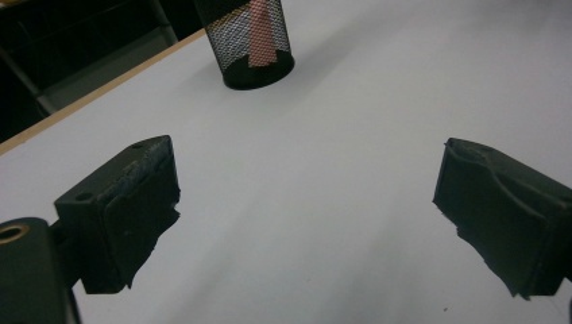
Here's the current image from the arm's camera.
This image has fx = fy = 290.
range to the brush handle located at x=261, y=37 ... 284 millimeters
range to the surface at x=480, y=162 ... 73 millimeters
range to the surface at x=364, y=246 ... 153 millimeters
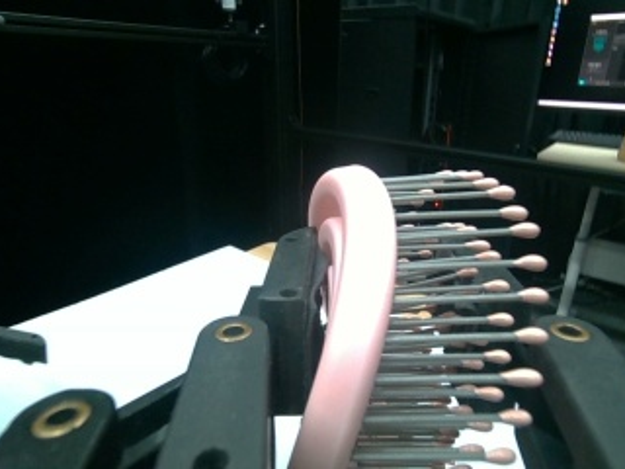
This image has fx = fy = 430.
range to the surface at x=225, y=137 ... 1476 millimeters
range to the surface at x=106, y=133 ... 1188 millimeters
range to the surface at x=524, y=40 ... 1561 millimeters
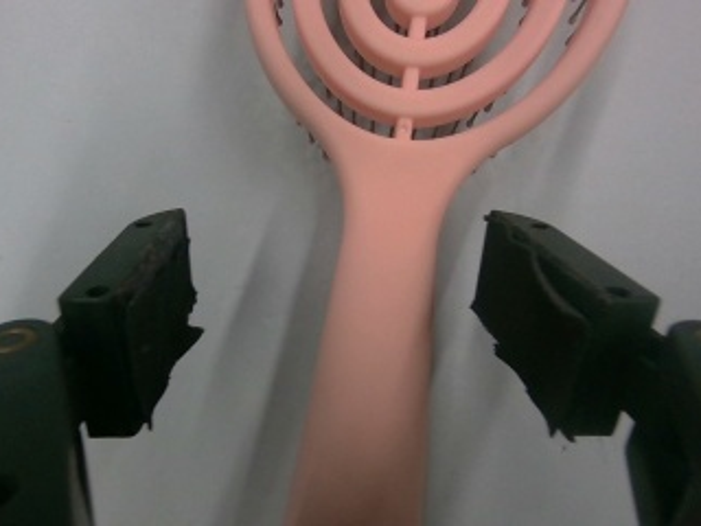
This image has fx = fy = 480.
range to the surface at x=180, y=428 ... 120 millimeters
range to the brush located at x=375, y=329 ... 86 millimeters
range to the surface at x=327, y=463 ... 82 millimeters
